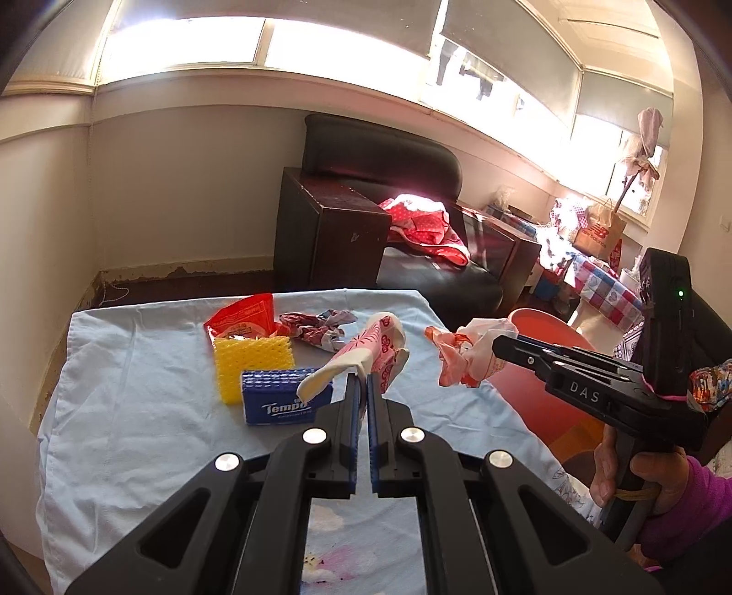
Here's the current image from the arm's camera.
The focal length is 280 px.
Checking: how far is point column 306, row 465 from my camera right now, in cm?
approx. 6.8 cm
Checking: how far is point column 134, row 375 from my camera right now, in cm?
approx. 21.8 cm
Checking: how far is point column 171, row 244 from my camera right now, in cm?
approx. 108.2 cm
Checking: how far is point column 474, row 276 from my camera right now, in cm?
approx. 96.8 cm
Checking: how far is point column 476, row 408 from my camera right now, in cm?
approx. 29.1 cm
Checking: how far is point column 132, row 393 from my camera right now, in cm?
approx. 20.0 cm
